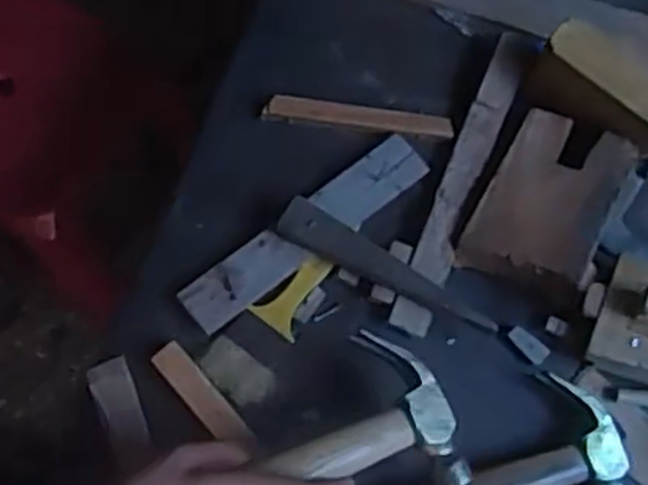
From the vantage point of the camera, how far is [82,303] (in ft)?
4.475

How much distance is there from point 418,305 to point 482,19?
0.846 ft

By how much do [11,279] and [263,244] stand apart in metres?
0.804

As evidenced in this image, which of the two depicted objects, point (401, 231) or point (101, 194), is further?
point (101, 194)

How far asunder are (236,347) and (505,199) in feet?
0.788

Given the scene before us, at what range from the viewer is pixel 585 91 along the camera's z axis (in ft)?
2.219

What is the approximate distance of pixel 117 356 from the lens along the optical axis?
0.628 m

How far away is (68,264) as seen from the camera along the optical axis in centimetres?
134.0

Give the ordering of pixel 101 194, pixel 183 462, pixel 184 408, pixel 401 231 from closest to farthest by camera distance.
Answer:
pixel 183 462, pixel 184 408, pixel 401 231, pixel 101 194

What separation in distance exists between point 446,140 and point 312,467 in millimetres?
300

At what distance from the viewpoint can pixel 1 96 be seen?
1041 mm

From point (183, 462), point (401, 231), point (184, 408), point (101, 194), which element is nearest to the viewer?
point (183, 462)

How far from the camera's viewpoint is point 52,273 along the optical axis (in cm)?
133.9

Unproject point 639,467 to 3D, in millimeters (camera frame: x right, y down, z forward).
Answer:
(240, 172, 653)

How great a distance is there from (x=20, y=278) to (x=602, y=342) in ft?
3.181

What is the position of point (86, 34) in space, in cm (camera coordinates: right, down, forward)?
(-28.2, -24.4, 102.7)

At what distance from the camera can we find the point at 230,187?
2.275 ft

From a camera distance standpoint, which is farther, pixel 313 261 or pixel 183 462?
pixel 313 261

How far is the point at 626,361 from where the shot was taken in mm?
645

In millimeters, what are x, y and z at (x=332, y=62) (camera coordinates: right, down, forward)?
(6, -149, 736)

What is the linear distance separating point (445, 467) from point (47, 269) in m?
0.925

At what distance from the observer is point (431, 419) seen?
0.580 meters
